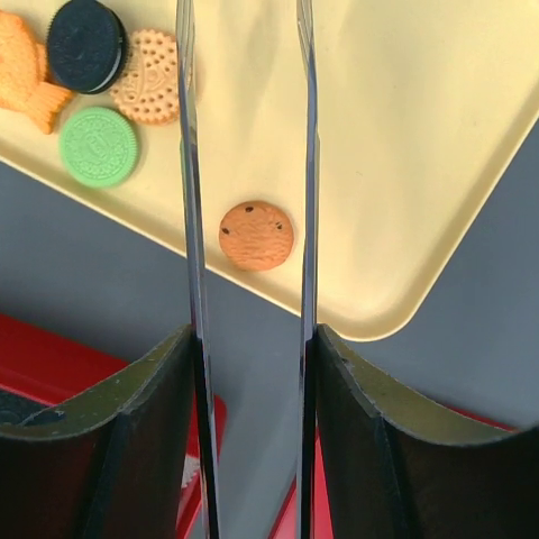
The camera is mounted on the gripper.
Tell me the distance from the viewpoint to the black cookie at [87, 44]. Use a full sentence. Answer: Along the camera's viewing axis, the black cookie at [87, 44] is 222 mm out.
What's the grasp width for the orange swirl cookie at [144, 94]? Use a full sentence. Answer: A gripper closing on the orange swirl cookie at [144, 94] needs an opening of about 30 mm.
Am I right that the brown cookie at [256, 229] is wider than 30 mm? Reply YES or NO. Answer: YES
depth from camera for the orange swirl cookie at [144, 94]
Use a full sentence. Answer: The orange swirl cookie at [144, 94] lies at roughly 235 mm from the camera.
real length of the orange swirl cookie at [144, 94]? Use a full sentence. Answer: Measured along its longest side, the orange swirl cookie at [144, 94] is about 47 mm.
